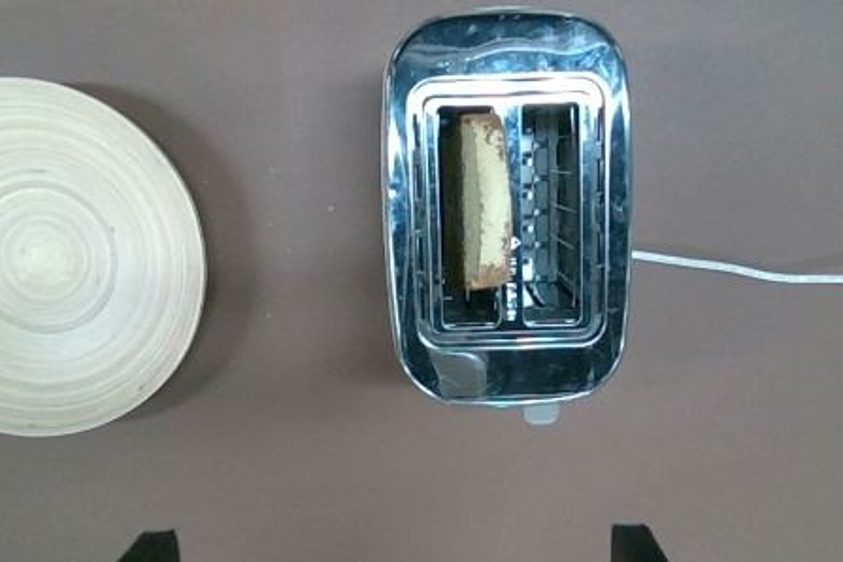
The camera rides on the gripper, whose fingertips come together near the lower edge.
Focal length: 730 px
From the fingertips, the distance to the toaster at (506, 102) comes to 33.0 centimetres.
